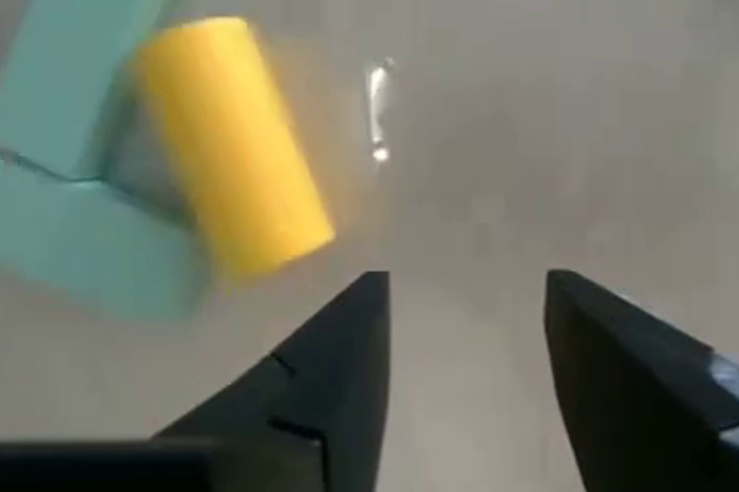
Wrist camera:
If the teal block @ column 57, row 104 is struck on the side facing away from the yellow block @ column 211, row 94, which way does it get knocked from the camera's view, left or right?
right
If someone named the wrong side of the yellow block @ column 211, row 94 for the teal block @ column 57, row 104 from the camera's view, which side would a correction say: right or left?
left
